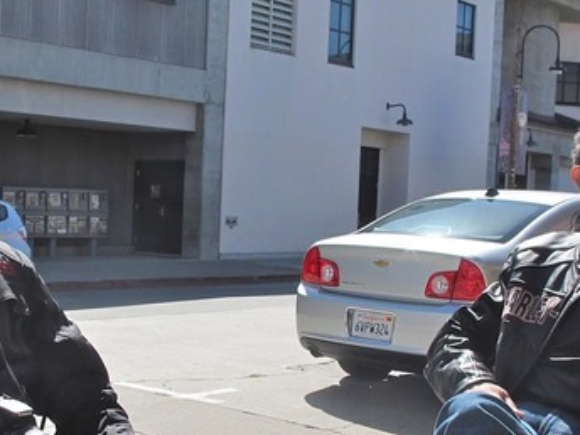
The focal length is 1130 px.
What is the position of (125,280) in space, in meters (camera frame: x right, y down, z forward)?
(-2.60, 1.00, 17.68)

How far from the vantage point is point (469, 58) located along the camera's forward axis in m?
30.0

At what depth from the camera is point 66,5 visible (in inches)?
800

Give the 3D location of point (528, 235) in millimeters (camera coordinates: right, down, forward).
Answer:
(1597, 123, 7639)

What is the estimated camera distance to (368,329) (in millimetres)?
7666

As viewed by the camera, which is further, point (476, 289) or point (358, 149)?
point (358, 149)

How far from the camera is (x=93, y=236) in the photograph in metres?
23.1

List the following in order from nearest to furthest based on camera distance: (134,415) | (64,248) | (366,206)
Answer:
(134,415) → (64,248) → (366,206)

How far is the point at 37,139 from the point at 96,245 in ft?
9.16

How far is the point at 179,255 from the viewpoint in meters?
23.3

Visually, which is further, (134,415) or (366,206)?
(366,206)

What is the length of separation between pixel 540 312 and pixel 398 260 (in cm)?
454

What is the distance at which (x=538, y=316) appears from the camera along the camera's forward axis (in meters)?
3.05

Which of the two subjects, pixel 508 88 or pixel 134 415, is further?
pixel 508 88

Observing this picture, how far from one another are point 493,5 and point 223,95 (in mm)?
10444

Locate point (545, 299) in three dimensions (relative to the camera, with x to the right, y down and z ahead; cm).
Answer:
(69, 22, 307)

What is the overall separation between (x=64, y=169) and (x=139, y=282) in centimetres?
628

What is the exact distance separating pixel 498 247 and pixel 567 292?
4450 mm

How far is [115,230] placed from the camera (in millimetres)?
24699

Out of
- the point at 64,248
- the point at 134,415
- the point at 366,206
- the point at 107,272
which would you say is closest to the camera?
the point at 134,415

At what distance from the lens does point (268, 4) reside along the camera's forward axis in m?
24.5

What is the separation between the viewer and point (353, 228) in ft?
86.1

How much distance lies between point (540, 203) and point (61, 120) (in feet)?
48.3
